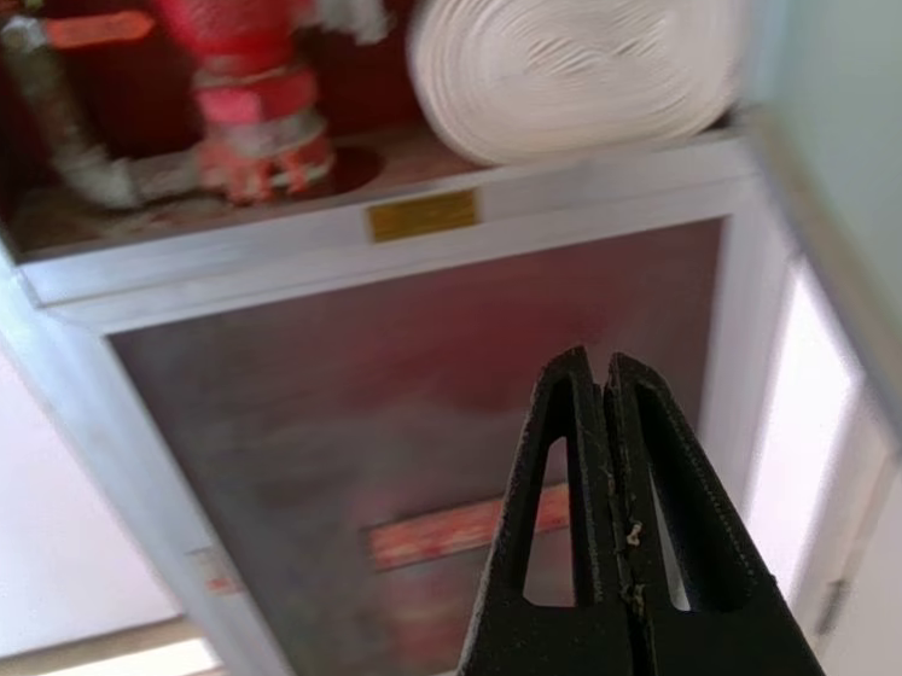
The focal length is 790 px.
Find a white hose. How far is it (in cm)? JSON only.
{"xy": [575, 52], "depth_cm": 63.5}
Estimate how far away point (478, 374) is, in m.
0.785
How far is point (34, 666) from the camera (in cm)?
122.0
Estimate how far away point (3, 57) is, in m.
0.634
